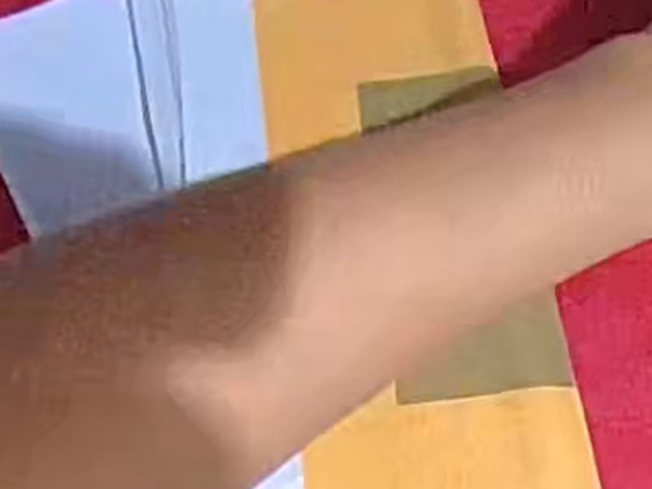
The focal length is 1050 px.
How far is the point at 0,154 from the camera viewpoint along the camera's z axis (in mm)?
347

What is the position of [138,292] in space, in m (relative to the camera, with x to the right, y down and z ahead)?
(-0.037, 0.009, 0.222)

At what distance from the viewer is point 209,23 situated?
1.147 ft

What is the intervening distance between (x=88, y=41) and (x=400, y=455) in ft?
0.556

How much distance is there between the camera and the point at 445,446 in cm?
29.1

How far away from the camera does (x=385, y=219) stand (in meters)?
0.229

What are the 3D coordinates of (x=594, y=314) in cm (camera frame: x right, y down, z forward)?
(8.0, 2.1, 30.9)

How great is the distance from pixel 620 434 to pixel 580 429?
0.017m

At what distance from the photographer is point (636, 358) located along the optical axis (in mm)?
308

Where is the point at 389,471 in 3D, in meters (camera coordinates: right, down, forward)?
(0.018, 0.062, 0.289)

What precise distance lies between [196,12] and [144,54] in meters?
0.022

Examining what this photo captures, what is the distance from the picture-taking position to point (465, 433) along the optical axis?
29.2 cm

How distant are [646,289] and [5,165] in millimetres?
202

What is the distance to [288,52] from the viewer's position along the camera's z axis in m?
0.341

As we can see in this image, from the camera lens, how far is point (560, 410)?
295 millimetres

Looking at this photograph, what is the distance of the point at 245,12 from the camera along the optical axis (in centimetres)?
35.1

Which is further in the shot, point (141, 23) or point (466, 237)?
point (141, 23)

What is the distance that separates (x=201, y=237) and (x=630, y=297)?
0.477 feet

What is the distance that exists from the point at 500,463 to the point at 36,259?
14.0 cm
